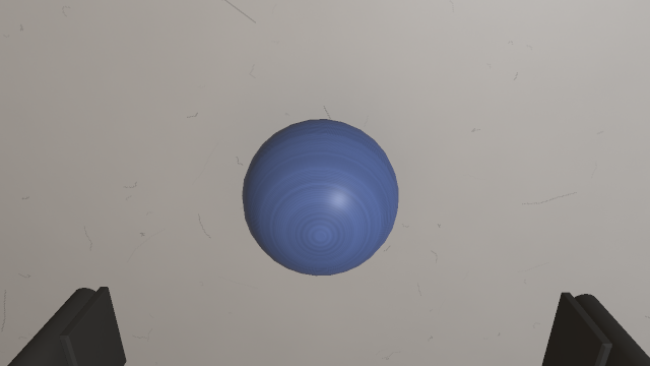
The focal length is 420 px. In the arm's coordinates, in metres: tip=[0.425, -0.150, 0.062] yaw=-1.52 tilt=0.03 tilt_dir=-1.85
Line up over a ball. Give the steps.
Ball: pixel (320, 197)
Spot straight below the gripper: (329, 221)
Error right in the image ~ -0.004 m
Error up in the image ~ 0.008 m
Image right, in the arm's axes = (cos(yaw), sin(yaw)) = (cos(-1.52), sin(-1.52)) = (0.051, -0.999)
Image up, in the arm's axes = (-sin(yaw), cos(yaw)) = (0.999, 0.051)
Move = error right * image right + error up * image up = -0.004 * (0.051, -0.999) + 0.008 * (0.999, 0.051) = (0.008, 0.004) m
Target = tip + move = (0.425, -0.150) + (0.008, 0.004) = (0.433, -0.146) m
Length of the move = sqrt(0.008**2 + 0.004**2) = 0.009 m
Already lined up (within 0.02 m)? 0.009 < 0.02, so yes
